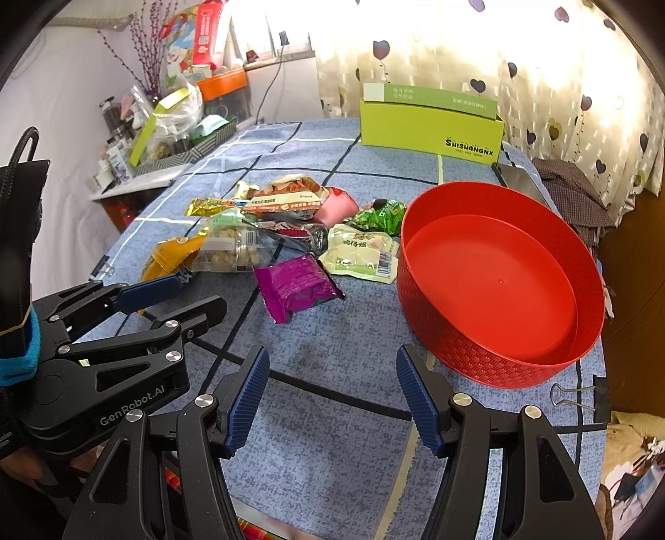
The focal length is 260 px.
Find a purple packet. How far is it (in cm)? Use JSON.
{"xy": [294, 285], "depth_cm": 20.4}
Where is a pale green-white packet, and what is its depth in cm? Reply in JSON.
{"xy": [358, 254], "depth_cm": 23.0}
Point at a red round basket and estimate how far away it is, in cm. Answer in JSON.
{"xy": [499, 287], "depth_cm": 20.5}
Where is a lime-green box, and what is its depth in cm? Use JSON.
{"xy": [419, 128], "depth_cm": 37.1}
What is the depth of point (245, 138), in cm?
55.4
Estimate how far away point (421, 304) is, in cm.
16.3
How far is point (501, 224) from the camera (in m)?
0.25
